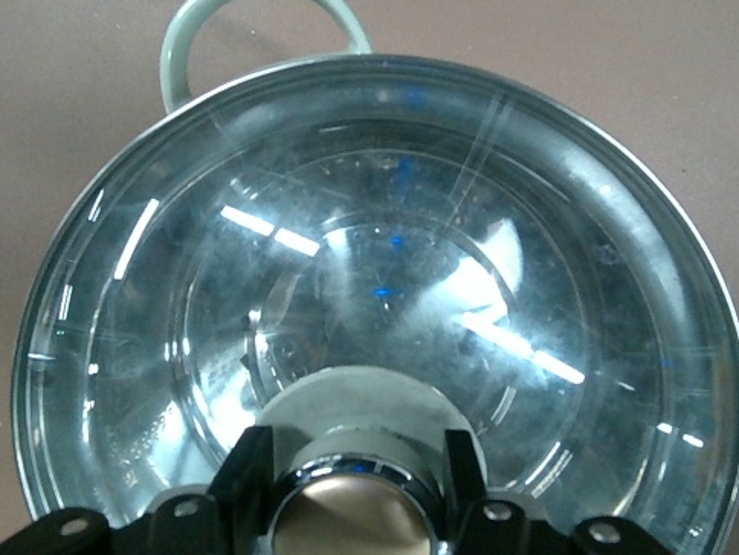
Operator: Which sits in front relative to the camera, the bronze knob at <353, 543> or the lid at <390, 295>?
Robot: The closer one is the bronze knob.
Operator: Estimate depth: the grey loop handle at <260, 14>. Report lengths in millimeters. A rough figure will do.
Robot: Its depth is about 302 mm.
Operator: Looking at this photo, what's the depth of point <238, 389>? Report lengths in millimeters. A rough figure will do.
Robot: Approximately 289 mm.
